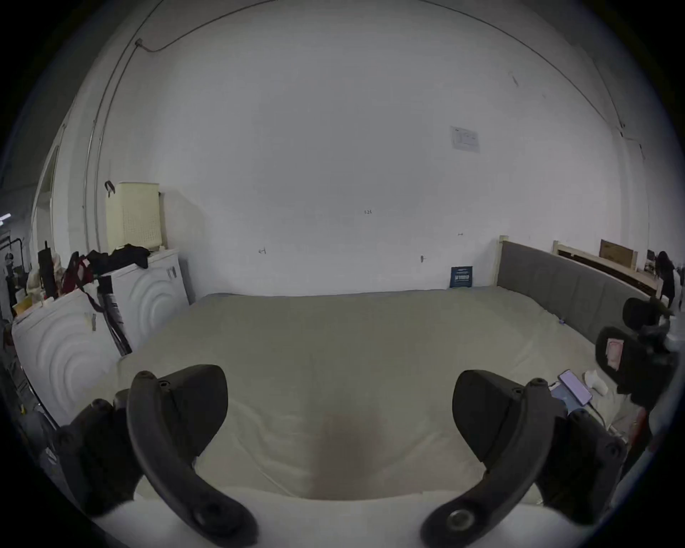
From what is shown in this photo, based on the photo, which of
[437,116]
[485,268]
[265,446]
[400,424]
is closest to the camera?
[265,446]

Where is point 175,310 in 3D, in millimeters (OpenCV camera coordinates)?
(-1062, 228, 984)

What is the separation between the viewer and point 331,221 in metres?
1.132

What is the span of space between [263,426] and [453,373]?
548mm

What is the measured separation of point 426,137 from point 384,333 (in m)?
1.142

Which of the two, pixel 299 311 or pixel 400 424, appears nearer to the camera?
pixel 400 424

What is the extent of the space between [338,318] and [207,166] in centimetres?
125.9

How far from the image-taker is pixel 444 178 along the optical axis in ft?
3.460

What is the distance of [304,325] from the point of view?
2.694 ft

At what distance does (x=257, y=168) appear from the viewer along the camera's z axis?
103.2cm

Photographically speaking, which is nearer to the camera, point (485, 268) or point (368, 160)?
point (368, 160)

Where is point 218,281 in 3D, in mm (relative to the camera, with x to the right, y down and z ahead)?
(-863, 46, 1232)

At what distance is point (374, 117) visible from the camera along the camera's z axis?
0.952 metres

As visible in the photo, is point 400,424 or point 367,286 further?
point 367,286

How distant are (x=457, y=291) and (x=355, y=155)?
99.8cm

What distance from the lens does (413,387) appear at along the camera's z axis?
0.483 m

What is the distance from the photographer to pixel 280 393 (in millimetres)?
475

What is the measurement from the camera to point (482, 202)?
3.571 ft

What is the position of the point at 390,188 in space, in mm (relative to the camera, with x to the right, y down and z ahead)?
(276, -501, 1079)

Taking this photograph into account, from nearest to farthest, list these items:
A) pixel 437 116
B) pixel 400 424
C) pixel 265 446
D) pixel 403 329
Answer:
pixel 265 446, pixel 400 424, pixel 403 329, pixel 437 116

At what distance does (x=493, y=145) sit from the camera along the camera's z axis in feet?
3.157

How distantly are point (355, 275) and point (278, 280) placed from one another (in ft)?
1.589

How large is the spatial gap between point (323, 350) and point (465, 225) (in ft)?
3.752
